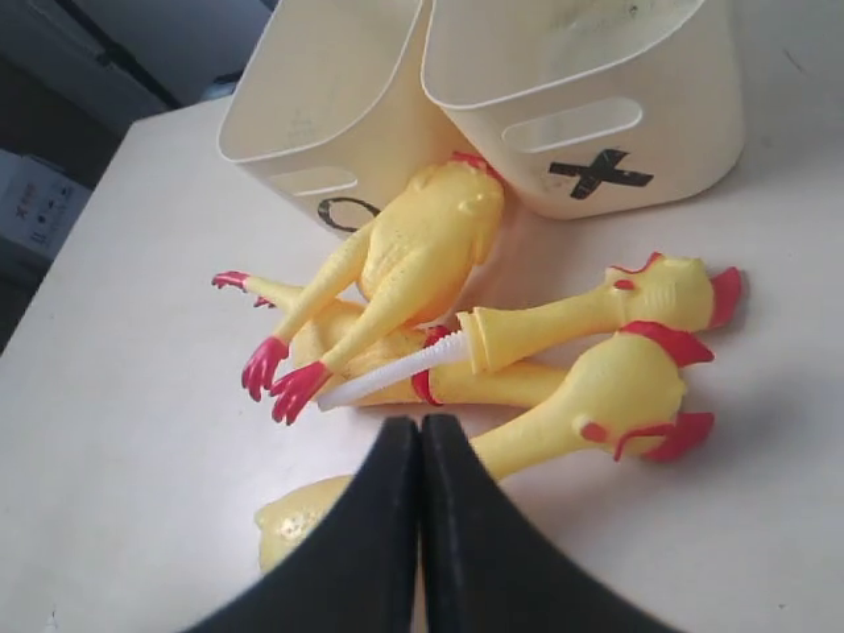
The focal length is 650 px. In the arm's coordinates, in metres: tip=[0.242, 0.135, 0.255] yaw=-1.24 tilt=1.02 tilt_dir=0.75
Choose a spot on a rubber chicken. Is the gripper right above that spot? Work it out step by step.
Rubber chicken: pixel (412, 257)
Where the gripper would land: (719, 606)
Offset right in the image ≈ -0.129 m
Offset up in the image ≈ 0.201 m
Image right, in the arm's axes = (cos(yaw), sin(yaw)) = (cos(-1.24), sin(-1.24)) = (0.325, -0.946)
Image up, in the arm's axes = (-sin(yaw), cos(yaw)) = (0.946, 0.325)
Move = offset right × image right + offset up × image up = -0.129 × (0.325, -0.946) + 0.201 × (0.946, 0.325) = (0.148, 0.187) m
New position = tip + move = (0.242, 0.135) + (0.148, 0.187) = (0.390, 0.322) m
Length of the move = √(0.148² + 0.187²) = 0.238 m
Lined up (within 0.02 m)? 0.238 ≥ 0.02, so no
